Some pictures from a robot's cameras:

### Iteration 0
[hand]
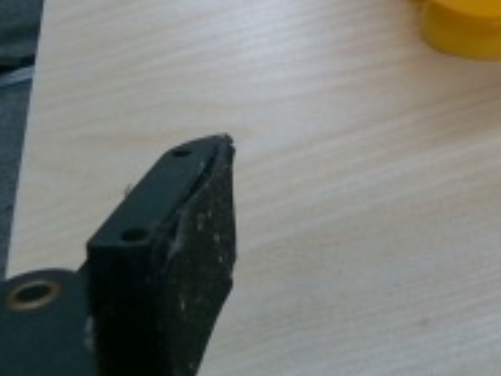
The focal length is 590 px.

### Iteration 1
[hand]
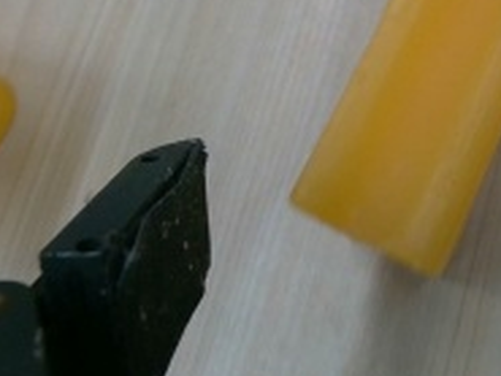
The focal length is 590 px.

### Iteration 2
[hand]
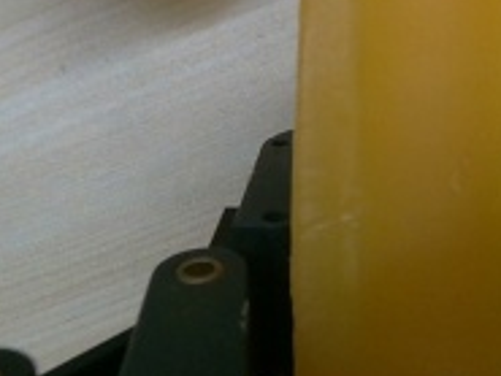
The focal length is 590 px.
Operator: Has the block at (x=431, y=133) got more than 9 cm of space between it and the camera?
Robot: no
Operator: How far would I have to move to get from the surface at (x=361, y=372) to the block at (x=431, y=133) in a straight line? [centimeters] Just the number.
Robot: 2.8
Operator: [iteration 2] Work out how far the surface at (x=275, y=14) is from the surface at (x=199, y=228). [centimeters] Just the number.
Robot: 6.6
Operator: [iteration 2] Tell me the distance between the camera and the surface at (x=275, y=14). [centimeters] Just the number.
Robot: 17.3
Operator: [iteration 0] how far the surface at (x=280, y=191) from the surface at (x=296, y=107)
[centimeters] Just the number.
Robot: 4.0
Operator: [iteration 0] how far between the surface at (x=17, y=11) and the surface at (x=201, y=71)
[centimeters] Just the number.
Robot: 107.8
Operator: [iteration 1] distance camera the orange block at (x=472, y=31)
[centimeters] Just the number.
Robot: 11.1
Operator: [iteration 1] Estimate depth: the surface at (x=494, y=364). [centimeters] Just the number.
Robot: 15.2
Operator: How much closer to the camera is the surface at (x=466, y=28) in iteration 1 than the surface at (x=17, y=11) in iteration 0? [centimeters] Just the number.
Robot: 107.8
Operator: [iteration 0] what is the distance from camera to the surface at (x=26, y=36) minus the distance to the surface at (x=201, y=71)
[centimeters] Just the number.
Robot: 89.3
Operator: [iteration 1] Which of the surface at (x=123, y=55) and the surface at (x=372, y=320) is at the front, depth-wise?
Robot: surface at (x=372, y=320)
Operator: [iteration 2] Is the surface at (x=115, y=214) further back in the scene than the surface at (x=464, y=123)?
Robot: yes
